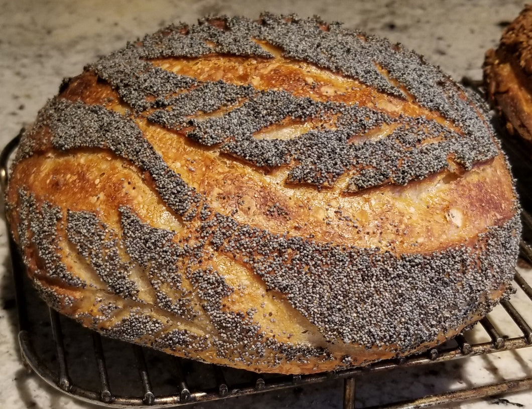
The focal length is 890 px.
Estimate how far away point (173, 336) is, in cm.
41.2
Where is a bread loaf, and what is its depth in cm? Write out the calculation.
Location: (267, 196)
Edges: (10, 181), (516, 215)
Apparent size = √((516 − 10)² + (215 − 181)²) = 507 px
Real size ≈ 24.0 cm
Depth = focal length × real size / apparent size = 890 × 24.0 / 507 = 42.1 cm
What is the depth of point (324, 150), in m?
0.418
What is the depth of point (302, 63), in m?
0.454
